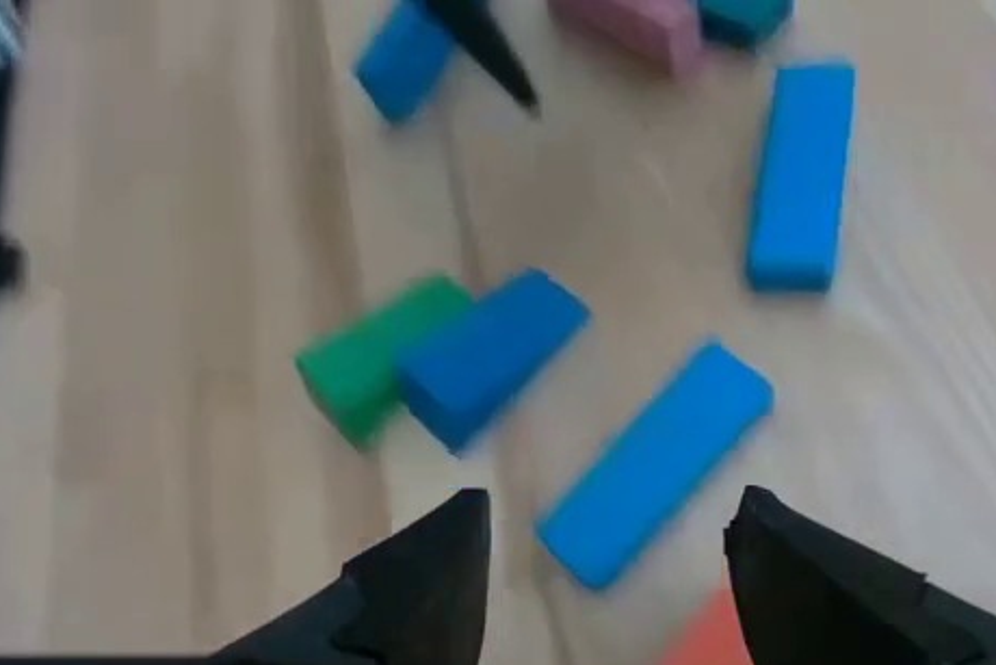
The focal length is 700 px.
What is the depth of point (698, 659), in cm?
16.7
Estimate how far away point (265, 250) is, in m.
0.28
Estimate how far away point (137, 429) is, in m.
0.27
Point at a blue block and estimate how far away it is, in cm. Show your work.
Position in the image: (680, 436)
Edge pixels: (565, 564), (746, 366)
Size in pixels = √((746 − 565)² + (564 − 366)²) = 268 px
Physical size ≈ 7.5 cm
Distance = focal length × physical size / size in pixels = 700 × 7.5 / 268 = 19.6 cm
